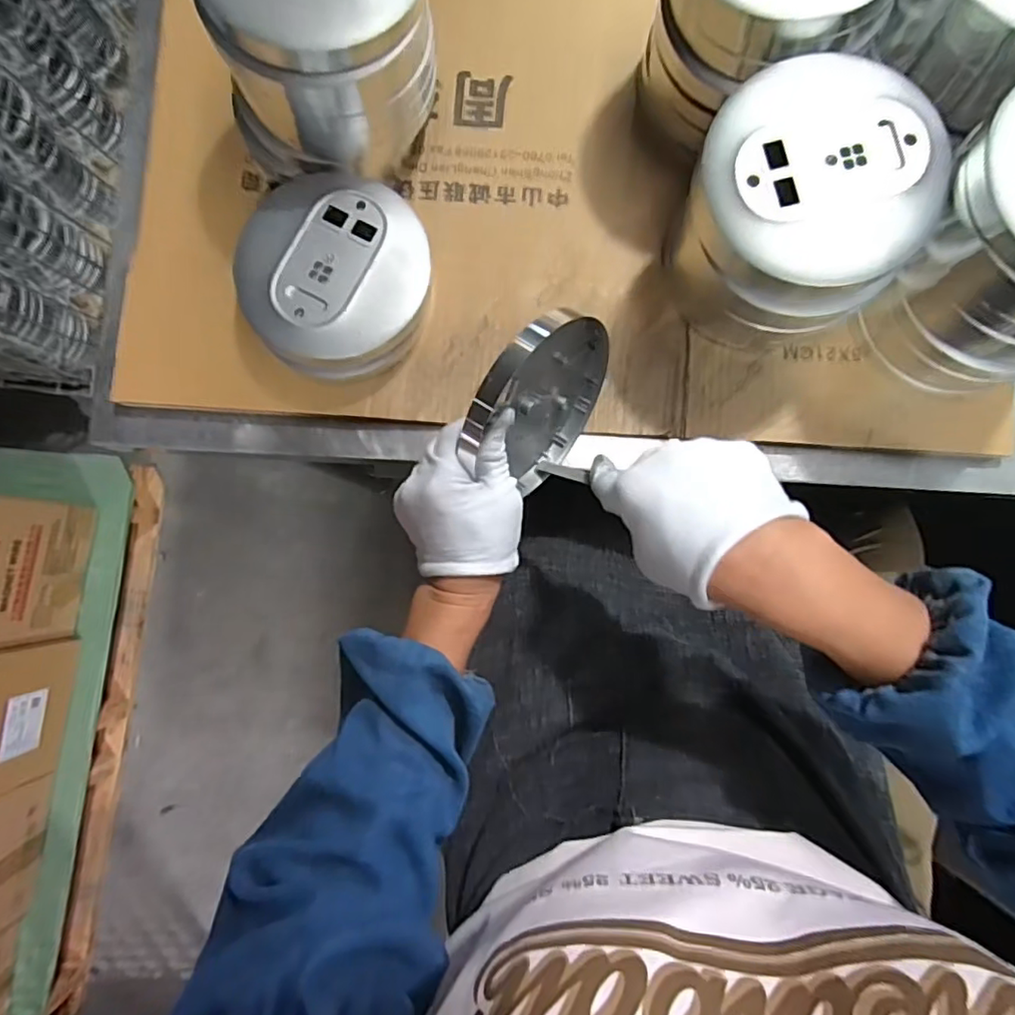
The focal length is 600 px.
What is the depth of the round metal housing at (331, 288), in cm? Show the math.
Edge pixels: (331, 172), (331, 379)
Physical size ~ 14.9 cm
Size in the image = 379 - 172 = 207 px
Distance = focal length * physical size / size in the image = 600 * 14.9 / 207 = 43.2 cm
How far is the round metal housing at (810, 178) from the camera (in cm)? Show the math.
Edge pixels: (687, 194), (947, 194)
Physical size ~ 16.6 cm
Size in the image = 947 - 687 = 260 px
Distance = focal length * physical size / size in the image = 600 * 16.6 / 260 = 38.3 cm
